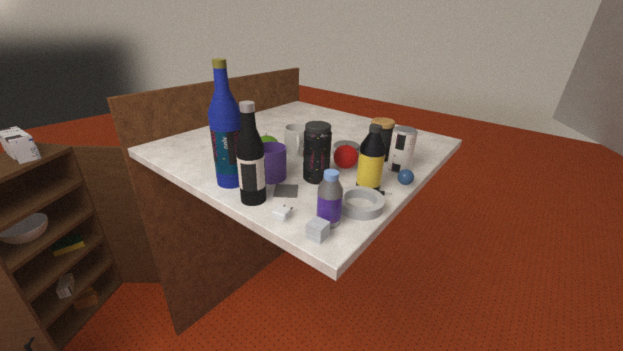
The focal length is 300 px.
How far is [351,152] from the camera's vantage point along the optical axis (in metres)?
0.830

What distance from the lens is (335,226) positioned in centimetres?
62.2

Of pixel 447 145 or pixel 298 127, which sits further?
pixel 447 145

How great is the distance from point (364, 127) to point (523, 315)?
1.312 meters

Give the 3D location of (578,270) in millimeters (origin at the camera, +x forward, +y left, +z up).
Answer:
(1832, -1636, -582)

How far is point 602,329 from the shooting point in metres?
1.485

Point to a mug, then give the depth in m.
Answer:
(274,162), 0.749 m

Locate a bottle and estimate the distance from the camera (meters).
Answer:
(224, 127), 0.676 meters

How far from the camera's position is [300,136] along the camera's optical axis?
35.74 inches

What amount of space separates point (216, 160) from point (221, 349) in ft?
3.401

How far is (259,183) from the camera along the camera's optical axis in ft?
2.187

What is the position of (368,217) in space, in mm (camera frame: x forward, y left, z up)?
(647, -123, -91)

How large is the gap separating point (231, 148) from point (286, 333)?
1082 mm

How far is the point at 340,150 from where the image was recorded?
836 millimetres

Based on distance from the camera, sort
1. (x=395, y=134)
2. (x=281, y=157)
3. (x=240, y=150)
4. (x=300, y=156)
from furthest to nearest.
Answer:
(x=300, y=156) > (x=395, y=134) > (x=281, y=157) > (x=240, y=150)

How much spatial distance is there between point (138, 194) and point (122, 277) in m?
0.892

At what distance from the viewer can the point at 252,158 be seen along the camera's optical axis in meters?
0.631

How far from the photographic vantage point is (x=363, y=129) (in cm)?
117.9
